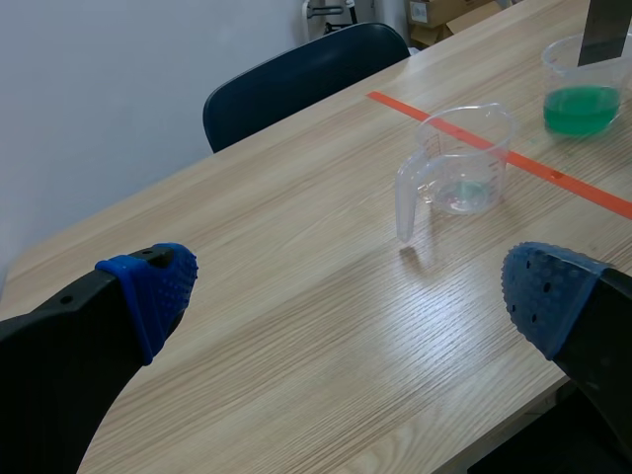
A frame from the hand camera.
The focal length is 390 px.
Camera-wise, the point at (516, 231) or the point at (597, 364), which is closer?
point at (597, 364)

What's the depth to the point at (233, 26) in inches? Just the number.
54.7

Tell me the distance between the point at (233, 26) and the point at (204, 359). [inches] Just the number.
54.1

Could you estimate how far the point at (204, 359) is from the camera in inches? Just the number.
14.7

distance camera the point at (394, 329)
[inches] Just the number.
13.4

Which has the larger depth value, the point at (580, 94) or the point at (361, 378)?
point at (580, 94)

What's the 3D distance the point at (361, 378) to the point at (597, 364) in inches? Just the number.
9.9

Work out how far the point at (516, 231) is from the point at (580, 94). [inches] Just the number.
7.2

